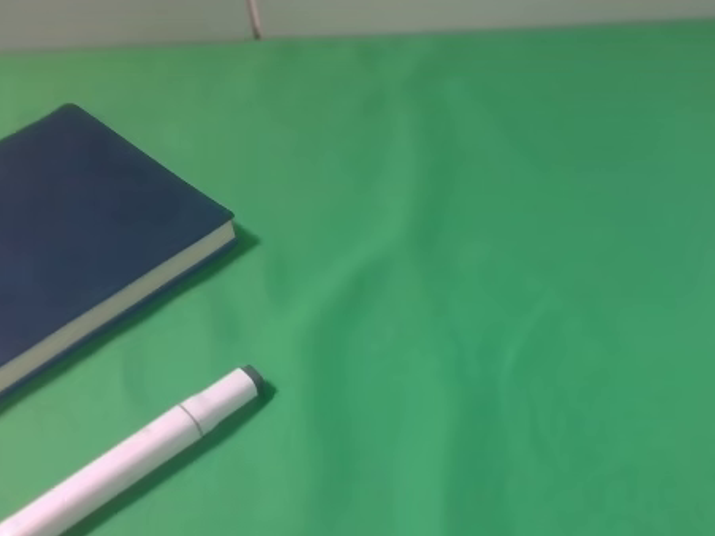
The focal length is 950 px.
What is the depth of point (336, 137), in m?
0.584
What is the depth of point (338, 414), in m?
0.440
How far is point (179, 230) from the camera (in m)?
0.499
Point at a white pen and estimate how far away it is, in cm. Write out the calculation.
Location: (72, 500)
Edge pixels: (96, 460), (119, 494)
Span in the image = sqrt((119 - 96)^2 + (494 - 460)^2) = 41 px
Real span ≈ 1.7 cm
Depth = focal length * real span / span in the image = 950 * 1.7 / 41 = 39.4 cm
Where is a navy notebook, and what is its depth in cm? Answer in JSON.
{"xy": [80, 227], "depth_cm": 50.3}
